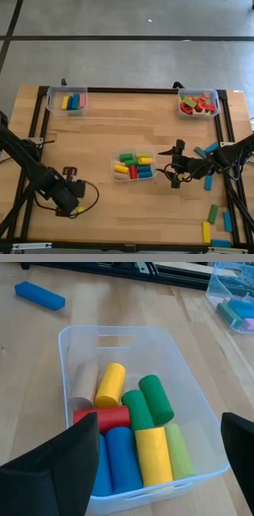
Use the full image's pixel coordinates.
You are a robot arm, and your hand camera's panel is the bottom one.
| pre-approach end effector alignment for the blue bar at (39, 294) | Left 0.196 m, up 0.069 m. |
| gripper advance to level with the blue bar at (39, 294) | 0.357 m. |
